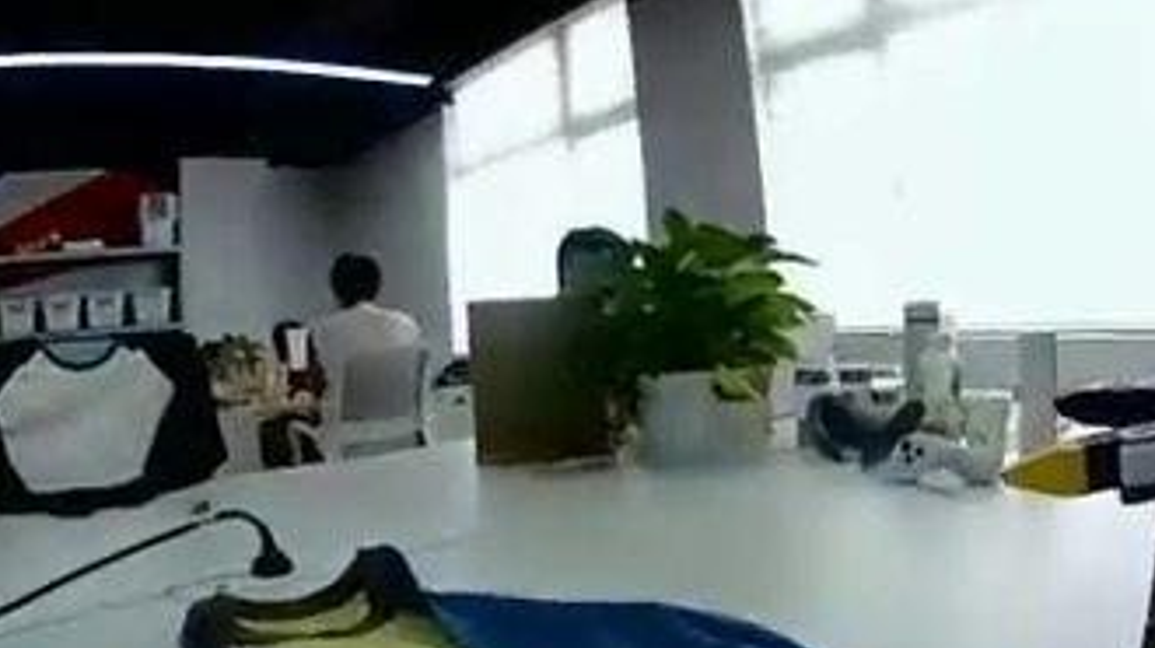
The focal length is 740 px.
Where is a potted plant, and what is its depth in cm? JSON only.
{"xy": [694, 309], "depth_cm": 100.2}
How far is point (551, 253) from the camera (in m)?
3.868
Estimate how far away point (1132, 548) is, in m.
0.440
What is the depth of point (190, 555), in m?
0.670
